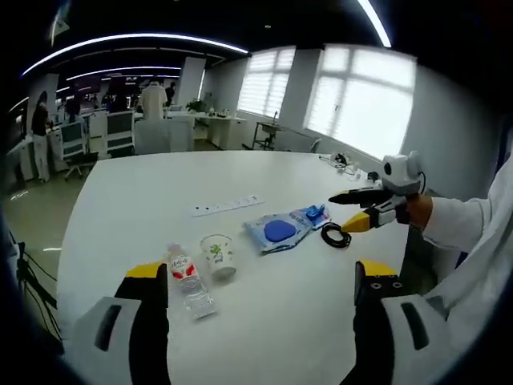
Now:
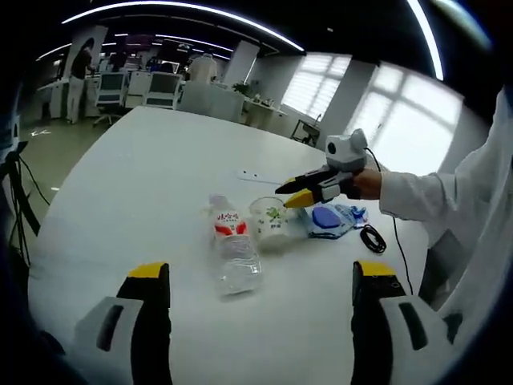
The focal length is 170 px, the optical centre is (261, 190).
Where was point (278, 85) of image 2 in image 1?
[231, 92]
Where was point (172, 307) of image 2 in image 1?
hidden
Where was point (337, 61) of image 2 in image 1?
[282, 55]
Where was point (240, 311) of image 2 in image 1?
[207, 330]
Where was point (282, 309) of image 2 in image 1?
[241, 323]
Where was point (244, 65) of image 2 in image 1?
[195, 80]
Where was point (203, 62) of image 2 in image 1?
[151, 92]
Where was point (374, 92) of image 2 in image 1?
[324, 76]
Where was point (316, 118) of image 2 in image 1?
[273, 116]
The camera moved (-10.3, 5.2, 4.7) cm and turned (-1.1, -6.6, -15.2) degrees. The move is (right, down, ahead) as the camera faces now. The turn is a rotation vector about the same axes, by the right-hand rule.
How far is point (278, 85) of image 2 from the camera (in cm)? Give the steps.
In image 1: (231, 92)
Lens distortion: too large to triangulate
Depth by eye ≈ 448.4 cm
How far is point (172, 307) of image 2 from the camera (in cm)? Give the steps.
In image 1: hidden, so can't triangulate
Depth by eye ≈ 14.8 cm
